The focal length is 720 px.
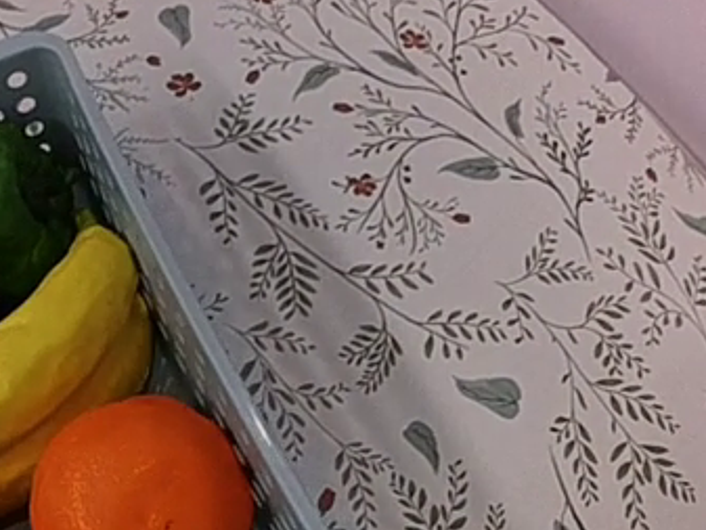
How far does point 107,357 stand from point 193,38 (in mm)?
200

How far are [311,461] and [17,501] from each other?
0.12m

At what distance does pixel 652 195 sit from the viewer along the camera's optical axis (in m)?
0.37

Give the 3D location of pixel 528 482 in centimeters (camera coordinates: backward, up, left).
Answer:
(-29.2, -9.4, -7.6)

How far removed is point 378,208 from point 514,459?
0.436 ft

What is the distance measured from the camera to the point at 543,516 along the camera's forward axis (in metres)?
0.29

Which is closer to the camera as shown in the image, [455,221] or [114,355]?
[114,355]

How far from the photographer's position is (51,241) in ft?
0.83

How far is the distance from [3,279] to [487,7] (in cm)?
31.9

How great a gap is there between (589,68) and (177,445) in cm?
33.1

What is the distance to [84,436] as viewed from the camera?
20.8cm

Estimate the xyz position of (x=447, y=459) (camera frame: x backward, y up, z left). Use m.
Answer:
(-0.292, -0.082, -0.040)

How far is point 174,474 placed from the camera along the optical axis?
0.21 meters

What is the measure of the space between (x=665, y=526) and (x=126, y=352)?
0.25 m

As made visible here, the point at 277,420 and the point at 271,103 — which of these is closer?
the point at 277,420

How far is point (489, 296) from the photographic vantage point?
32.9cm

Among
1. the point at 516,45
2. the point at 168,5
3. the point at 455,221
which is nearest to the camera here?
the point at 455,221

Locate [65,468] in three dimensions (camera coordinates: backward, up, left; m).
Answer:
(-0.203, -0.063, 0.089)

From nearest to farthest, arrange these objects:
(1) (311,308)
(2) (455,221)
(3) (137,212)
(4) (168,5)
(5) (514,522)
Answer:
(3) (137,212) < (5) (514,522) < (1) (311,308) < (2) (455,221) < (4) (168,5)

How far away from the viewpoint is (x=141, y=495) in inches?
7.86

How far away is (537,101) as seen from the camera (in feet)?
1.27

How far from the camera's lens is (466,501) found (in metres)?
0.28

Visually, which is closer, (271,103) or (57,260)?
(57,260)
